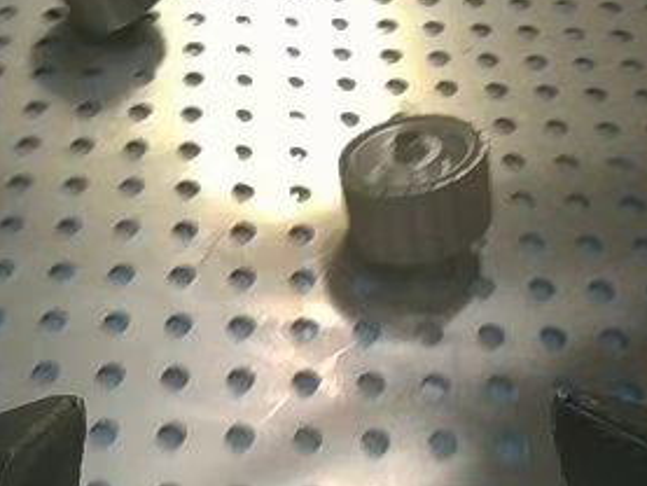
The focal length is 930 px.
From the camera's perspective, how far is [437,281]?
233 millimetres

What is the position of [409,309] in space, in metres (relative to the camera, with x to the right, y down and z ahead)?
(0.021, 0.017, 0.226)

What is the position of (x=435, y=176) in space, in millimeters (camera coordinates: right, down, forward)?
(25, -15, 216)

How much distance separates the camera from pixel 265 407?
0.666 ft

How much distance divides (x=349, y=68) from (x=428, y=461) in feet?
0.434

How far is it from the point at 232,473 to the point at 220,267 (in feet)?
0.187

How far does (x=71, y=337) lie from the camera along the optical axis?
0.209 meters

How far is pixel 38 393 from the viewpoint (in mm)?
198

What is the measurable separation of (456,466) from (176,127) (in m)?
0.124

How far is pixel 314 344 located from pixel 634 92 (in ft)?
0.452

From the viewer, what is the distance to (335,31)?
295 mm

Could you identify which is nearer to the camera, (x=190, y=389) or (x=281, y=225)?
(x=190, y=389)

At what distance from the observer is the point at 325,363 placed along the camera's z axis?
21.3 cm

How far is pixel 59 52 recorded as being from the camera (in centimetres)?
27.6

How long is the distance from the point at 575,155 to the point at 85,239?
138mm

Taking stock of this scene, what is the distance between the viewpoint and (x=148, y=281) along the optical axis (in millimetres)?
223

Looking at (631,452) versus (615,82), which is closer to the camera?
(631,452)

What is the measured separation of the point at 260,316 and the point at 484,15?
143mm

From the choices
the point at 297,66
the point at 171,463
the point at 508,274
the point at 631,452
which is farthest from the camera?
the point at 297,66

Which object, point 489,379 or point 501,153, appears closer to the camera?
point 489,379

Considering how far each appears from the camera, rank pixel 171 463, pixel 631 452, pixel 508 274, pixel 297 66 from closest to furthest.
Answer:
pixel 631 452 → pixel 171 463 → pixel 508 274 → pixel 297 66

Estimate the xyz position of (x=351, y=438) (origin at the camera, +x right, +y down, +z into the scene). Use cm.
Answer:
(0.6, 4.3, 20.0)

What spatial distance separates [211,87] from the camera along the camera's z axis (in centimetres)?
27.3
